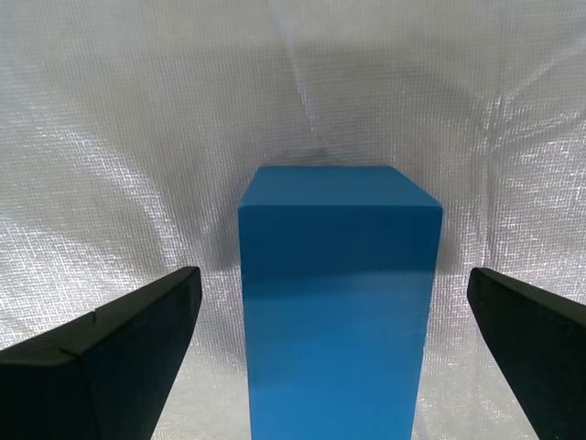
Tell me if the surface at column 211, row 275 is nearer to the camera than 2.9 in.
No.
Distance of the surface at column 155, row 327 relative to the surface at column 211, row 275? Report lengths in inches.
1.5 in.
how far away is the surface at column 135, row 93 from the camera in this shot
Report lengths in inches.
3.7 in.
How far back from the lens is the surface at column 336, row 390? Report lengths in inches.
3.3 in.
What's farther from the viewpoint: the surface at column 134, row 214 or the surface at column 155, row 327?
The surface at column 134, row 214.
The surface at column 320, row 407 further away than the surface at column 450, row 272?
No.
